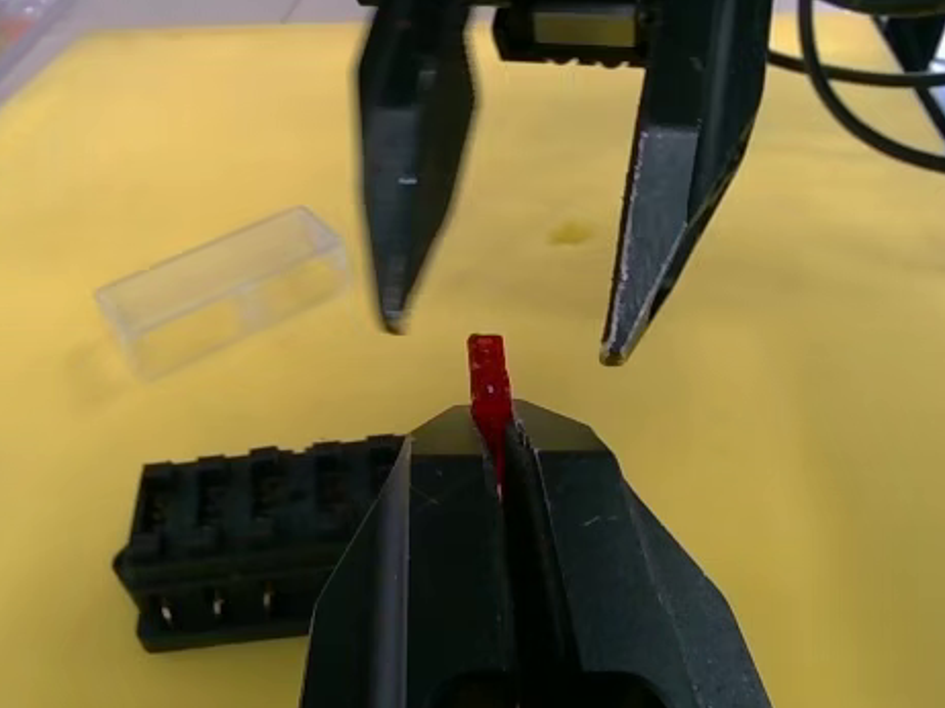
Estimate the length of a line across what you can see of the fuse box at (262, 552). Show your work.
True size ≈ 5.0 cm
Edge pixels: (251, 451), (272, 638)
Size in the image = √((272 − 251)² + (638 − 451)²) = 188 px
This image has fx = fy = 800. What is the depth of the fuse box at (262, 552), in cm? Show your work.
Depth = focal length × true size ÷ size in the image = 800 × 5.0 ÷ 188 = 21.3 cm
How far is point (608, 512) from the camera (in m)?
0.07
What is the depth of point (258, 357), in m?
0.29
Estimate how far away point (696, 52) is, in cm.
11.2
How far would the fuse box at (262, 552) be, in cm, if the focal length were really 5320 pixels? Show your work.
Depth = focal length × true size ÷ size in the image = 5320 × 5.0 ÷ 188 = 141.5 cm
